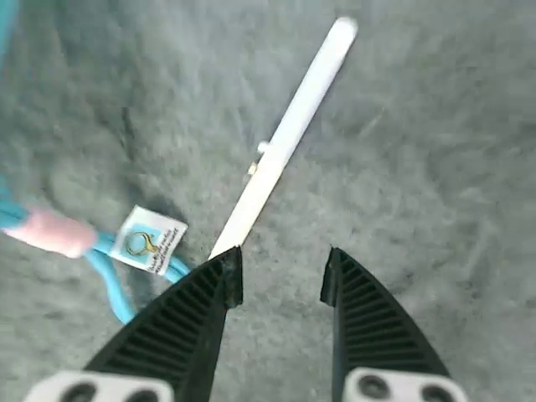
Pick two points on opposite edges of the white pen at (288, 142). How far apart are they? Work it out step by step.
Physical size ≈ 1.3 cm
Edge pixels: (273, 134), (297, 147)
Size in pixels = √((297 - 273)² + (147 - 134)²) = 27 px
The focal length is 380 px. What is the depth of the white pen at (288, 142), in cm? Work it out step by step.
Distance = focal length · physical size / size in pixels = 380 · 1.3 / 27 = 18.3 cm
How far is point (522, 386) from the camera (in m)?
0.225
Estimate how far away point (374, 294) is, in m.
0.105
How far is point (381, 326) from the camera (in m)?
0.094
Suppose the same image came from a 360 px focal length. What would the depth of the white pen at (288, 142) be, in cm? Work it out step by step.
Distance = focal length · physical size / size in pixels = 360 · 1.3 / 27 = 17.3 cm
